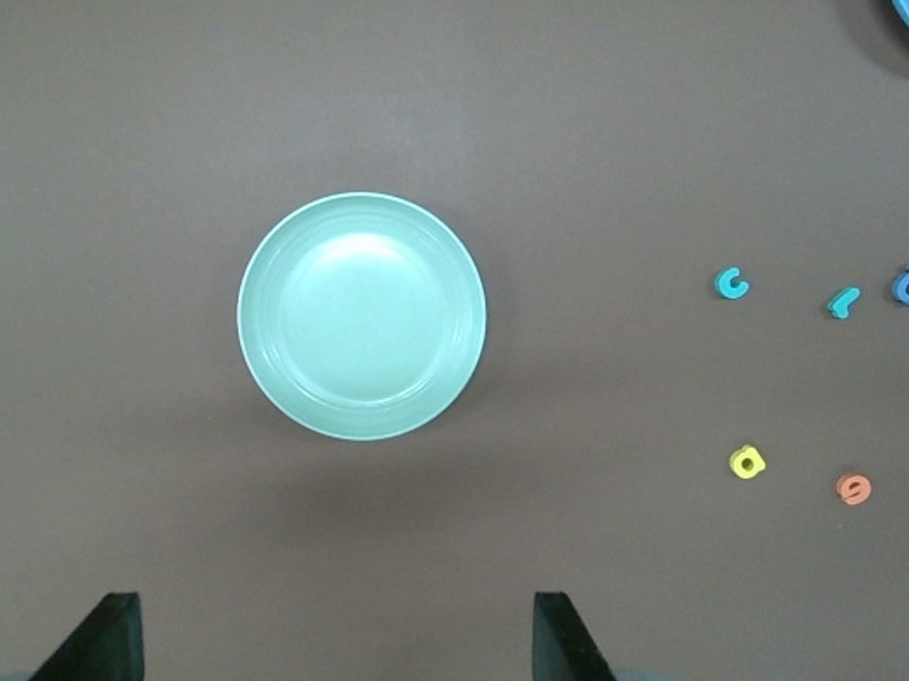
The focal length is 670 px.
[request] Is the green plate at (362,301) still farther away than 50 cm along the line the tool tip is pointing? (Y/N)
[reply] N
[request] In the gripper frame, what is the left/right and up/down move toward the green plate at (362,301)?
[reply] left by 0.5 cm; up by 7.3 cm
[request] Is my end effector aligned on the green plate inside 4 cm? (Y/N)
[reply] N
